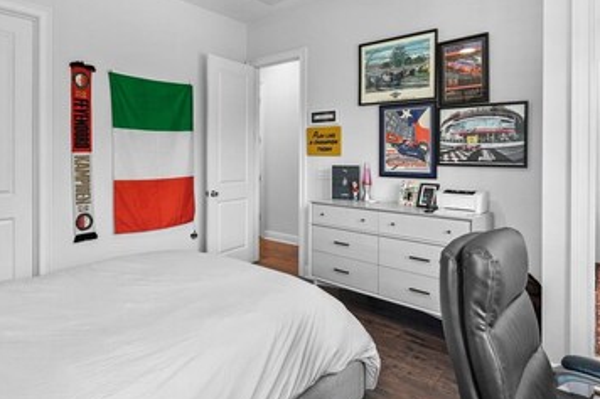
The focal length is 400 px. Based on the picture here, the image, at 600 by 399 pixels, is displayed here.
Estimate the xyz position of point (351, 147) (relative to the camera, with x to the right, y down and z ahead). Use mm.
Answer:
(470, -517, 3777)

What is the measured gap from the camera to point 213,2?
12.3ft

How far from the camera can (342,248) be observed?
3.46 metres

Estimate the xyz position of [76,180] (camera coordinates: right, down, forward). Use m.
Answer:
(-1.78, -0.16, 3.06)

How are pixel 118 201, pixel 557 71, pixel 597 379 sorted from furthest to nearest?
pixel 118 201
pixel 557 71
pixel 597 379

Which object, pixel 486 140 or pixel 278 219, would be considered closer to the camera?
pixel 486 140

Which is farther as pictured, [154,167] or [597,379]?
[154,167]

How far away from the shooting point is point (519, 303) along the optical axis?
121 cm

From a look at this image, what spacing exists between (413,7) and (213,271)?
2672 mm

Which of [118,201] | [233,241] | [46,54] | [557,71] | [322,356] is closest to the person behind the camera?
[322,356]

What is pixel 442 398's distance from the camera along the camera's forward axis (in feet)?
7.41

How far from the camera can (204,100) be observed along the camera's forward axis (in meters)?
3.92

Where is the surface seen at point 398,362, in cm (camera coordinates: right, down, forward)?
(59, 98, 261)

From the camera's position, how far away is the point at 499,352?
100cm

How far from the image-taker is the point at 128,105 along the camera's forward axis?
3.31 meters

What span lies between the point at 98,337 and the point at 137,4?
9.94 ft

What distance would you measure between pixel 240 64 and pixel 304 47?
0.72 m

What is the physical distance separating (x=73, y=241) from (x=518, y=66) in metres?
3.55

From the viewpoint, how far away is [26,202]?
9.24 ft

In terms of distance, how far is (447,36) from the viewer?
3.11m

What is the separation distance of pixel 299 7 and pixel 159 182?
226cm

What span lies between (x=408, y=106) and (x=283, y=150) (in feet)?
9.33

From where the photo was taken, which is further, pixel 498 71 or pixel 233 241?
pixel 233 241
